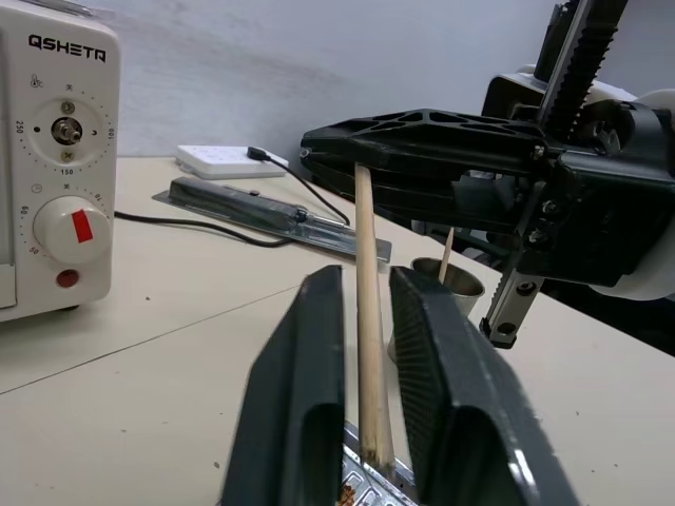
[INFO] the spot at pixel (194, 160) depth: 648 mm
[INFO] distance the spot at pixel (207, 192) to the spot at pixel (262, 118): 323 mm
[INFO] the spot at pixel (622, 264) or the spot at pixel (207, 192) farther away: the spot at pixel (207, 192)
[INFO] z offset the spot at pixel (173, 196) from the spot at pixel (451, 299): 453 mm
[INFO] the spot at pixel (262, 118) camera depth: 801 mm
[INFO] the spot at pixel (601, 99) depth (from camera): 145 mm
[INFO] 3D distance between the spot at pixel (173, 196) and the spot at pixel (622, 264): 504 mm
